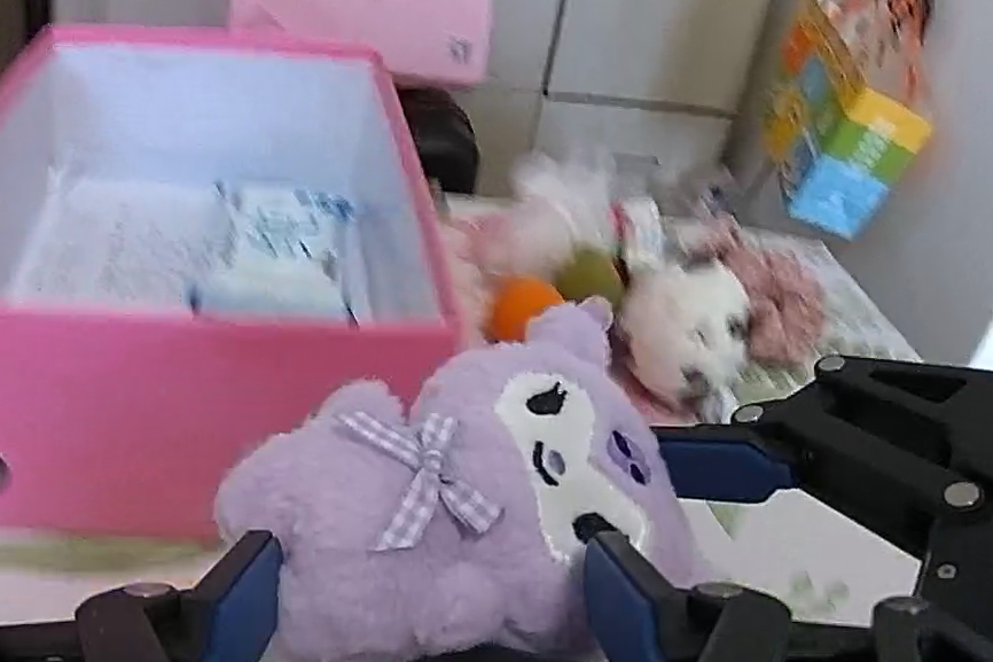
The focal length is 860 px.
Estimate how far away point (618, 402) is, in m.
0.195
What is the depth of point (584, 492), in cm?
16.7
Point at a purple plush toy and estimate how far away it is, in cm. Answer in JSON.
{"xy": [422, 530], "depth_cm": 15.3}
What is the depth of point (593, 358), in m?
0.211
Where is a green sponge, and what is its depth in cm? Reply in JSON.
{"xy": [588, 261], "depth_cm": 47.1}
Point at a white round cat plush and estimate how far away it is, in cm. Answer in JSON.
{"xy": [683, 322], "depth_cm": 41.6}
